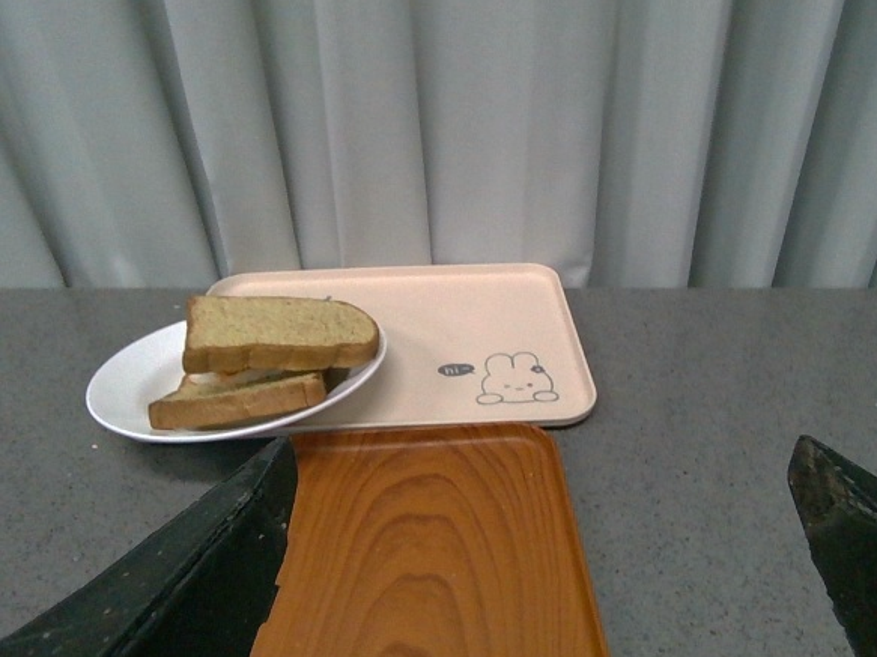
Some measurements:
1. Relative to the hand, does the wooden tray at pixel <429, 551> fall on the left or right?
Easy: left.
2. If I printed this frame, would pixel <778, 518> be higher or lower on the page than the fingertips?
Pixel <778, 518> is lower in the frame.
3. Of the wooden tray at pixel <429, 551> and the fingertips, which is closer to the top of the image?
The fingertips are nearer the top of the image than the wooden tray at pixel <429, 551>.
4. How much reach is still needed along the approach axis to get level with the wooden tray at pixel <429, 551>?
Estimated 171 millimeters.
